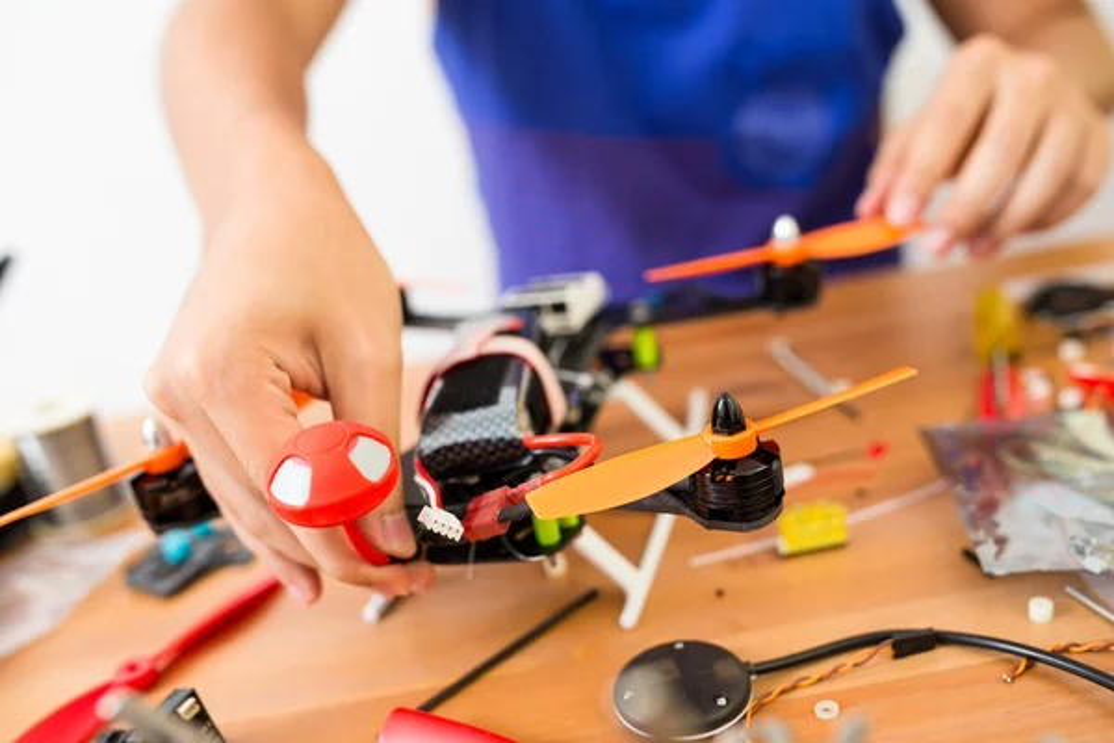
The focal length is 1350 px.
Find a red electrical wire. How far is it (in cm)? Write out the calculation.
Pixel: (557, 444)
Opposite edges: (511, 489), (595, 435)
Size in the image = sqrt((595 - 511)^2 + (489 - 435)^2) = 100 px
True size ≈ 3.2 cm
Distance = focal length * true size / size in the image = 1350 * 3.2 / 100 = 43.2 cm
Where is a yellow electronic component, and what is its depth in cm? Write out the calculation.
Pixel: (996, 325)
Opposite edges: (992, 286), (1001, 355)
Size in the image = sqrt((1001 - 992)^2 + (355 - 286)^2) = 70 px
True size ≈ 3.4 cm
Distance = focal length * true size / size in the image = 1350 * 3.4 / 70 = 65.6 cm
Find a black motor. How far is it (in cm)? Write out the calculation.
Pixel: (739, 478)
Opposite edges: (728, 394), (745, 528)
Size in the image = sqrt((745 - 728)^2 + (528 - 394)^2) = 135 px
True size ≈ 4.1 cm
Distance = focal length * true size / size in the image = 1350 * 4.1 / 135 = 41.0 cm
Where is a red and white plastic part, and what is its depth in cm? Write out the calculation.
Pixel: (335, 480)
Opposite edges: (268, 480), (398, 480)
Size in the image = 398 - 268 = 130 px
True size ≈ 3.9 cm
Distance = focal length * true size / size in the image = 1350 * 3.9 / 130 = 40.5 cm
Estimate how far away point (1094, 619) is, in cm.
45.8
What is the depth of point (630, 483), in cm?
41.7
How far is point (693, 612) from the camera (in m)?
0.50
